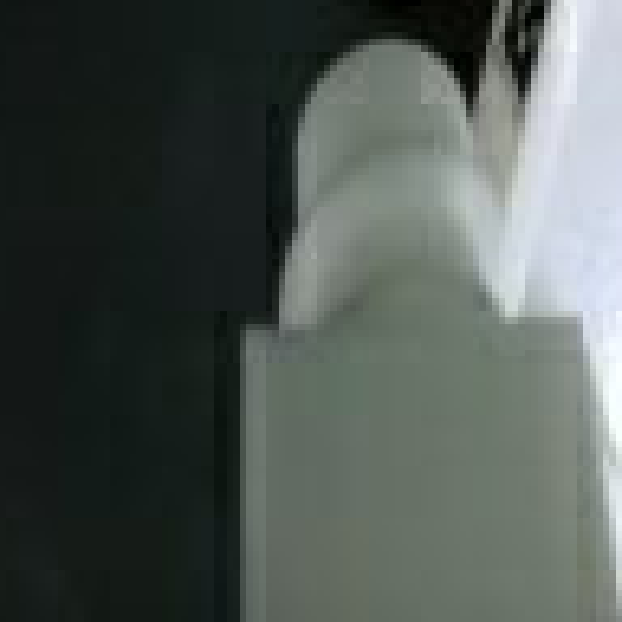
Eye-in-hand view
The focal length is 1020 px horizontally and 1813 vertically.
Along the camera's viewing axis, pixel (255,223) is 206mm out.
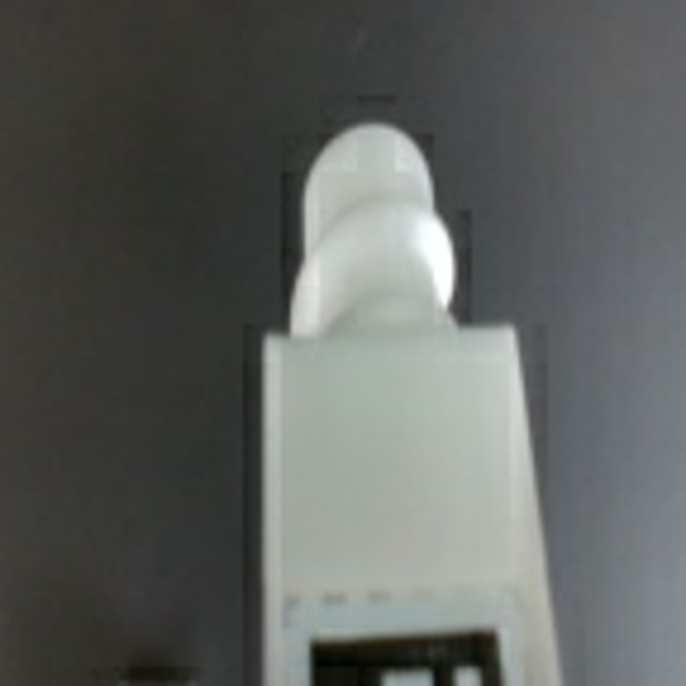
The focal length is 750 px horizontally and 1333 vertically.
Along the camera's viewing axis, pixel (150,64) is 175mm out.
